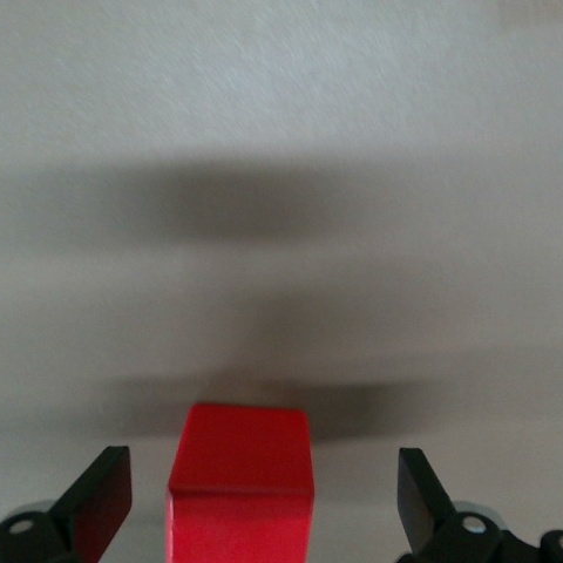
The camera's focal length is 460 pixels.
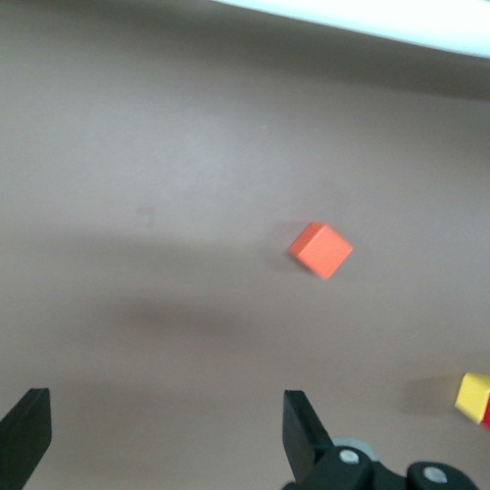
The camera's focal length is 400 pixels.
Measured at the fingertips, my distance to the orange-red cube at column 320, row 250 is 37.2 cm.
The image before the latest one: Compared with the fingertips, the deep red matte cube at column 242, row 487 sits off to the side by 0.7 cm left.
